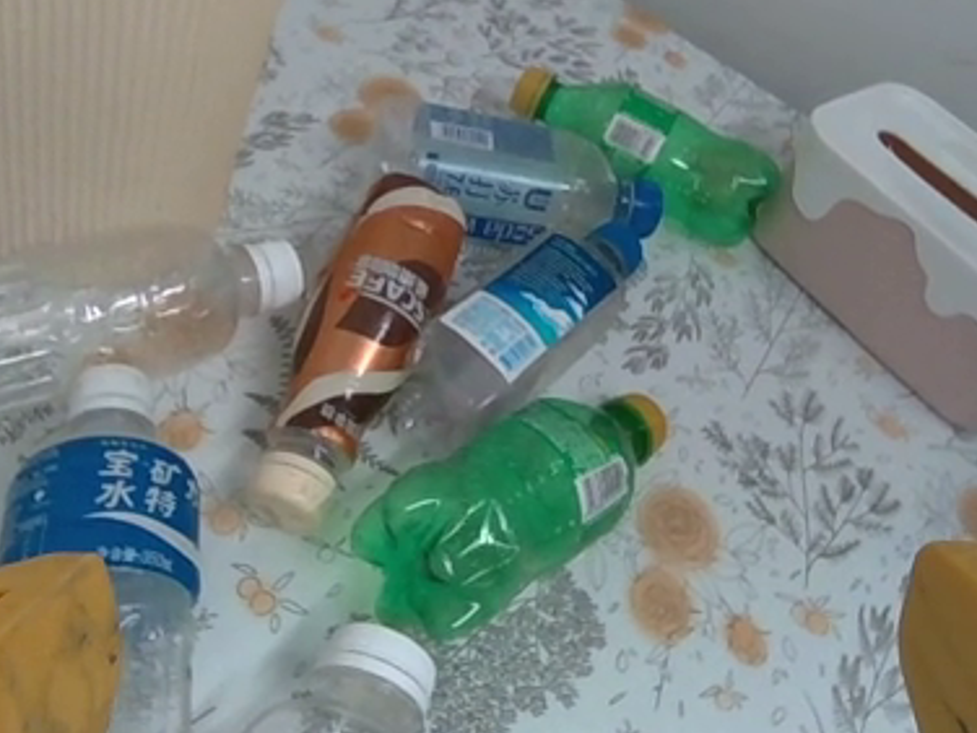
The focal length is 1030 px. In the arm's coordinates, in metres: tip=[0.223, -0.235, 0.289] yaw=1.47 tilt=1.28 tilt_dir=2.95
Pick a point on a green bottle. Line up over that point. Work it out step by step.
Green bottle: at (500, 505)
Where the gripper would land: below the image
Error right in the image ≈ 0.063 m
Error up in the image ≈ 0.153 m
Image right, in the arm's axes = (cos(yaw), sin(yaw)) = (cos(1.47), sin(1.47)) = (0.101, 0.995)
Image up, in the arm's axes = (-sin(yaw), cos(yaw)) = (-0.995, 0.101)
Move = error right × image right + error up × image up = 0.063 × (0.101, 0.995) + 0.153 × (-0.995, 0.101) = (-0.146, 0.078) m
Target = tip + move = (0.223, -0.235) + (-0.146, 0.078) = (0.077, -0.157) m
Distance to move = √((-0.146)² + 0.078²) = 0.166 m
Lined up to begin with (within 0.02 m)? 0.166 ≥ 0.02, so no
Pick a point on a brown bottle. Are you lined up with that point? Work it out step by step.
Brown bottle: at (357, 336)
Where the gripper would land: below the image
Error right in the image ≈ 0.007 m
Error up in the image ≈ 0.231 m
Image right, in the arm's axes = (cos(yaw), sin(yaw)) = (cos(1.47), sin(1.47)) = (0.101, 0.995)
Image up, in the arm's axes = (-sin(yaw), cos(yaw)) = (-0.995, 0.101)
Move = error right × image right + error up × image up = 0.007 × (0.101, 0.995) + 0.231 × (-0.995, 0.101) = (-0.229, 0.030) m
Target = tip + move = (0.223, -0.235) + (-0.229, 0.030) = (-0.006, -0.205) m
Distance to move = √((-0.229)² + 0.030²) = 0.231 m
Lined up (within 0.02 m)? 0.231 ≥ 0.02, so no
